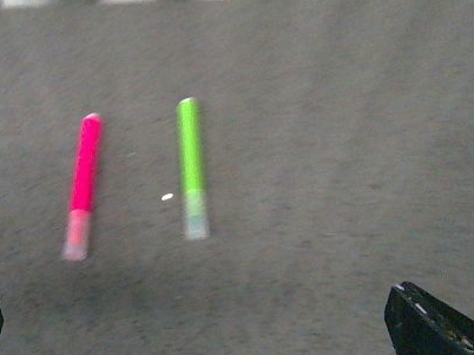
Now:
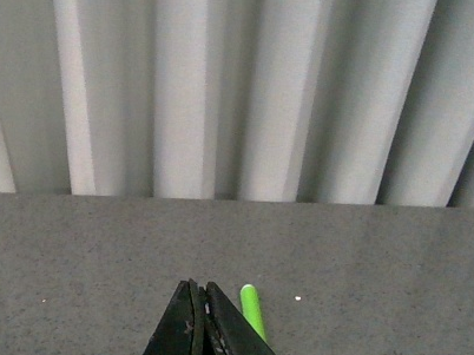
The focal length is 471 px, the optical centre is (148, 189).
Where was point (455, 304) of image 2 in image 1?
[405, 104]
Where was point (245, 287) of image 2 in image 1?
[185, 100]
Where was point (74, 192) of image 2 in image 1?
[3, 5]
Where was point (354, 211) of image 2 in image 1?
[316, 4]
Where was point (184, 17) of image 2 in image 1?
out of view
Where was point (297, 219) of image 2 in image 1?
[252, 19]
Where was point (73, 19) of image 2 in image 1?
out of view
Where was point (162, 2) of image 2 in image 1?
out of view
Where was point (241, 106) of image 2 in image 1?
out of view
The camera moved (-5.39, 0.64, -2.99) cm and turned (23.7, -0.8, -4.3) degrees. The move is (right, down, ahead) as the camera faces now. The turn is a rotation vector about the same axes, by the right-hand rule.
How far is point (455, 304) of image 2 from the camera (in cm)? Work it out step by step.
In image 1: (405, 104)
Lens distortion: too large to triangulate
Depth ≈ 43.8 cm
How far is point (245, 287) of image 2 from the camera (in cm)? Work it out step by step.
In image 1: (185, 100)
Lens distortion: small
Corrected for the turn = (185, 100) rotated by (-23.7, 0.8, 4.3) degrees = (191, 301)
Parallax in x = 191 - 245 = -54 px
Pixels from centre = 191 - 148 = 43 px
Depth = (focal length × move right - pixels from centre × move ahead) / parallax = (471 × (-5.39) - 43 × (-2.99)) / (-54) = (-2538.69 - (-128.57)) / (-54) = -2410.12 / (-54) = 44.6 cm
